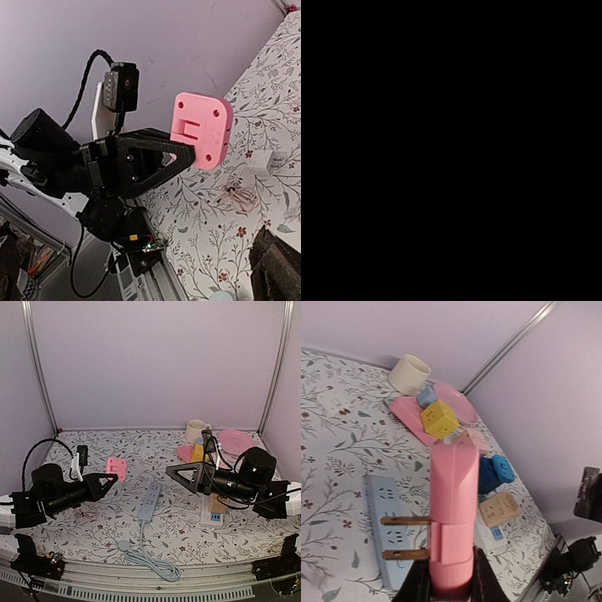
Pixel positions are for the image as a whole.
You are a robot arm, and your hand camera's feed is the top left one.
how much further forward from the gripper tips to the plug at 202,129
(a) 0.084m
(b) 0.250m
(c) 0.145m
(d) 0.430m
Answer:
c
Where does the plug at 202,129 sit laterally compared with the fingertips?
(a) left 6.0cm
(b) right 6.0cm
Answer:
b
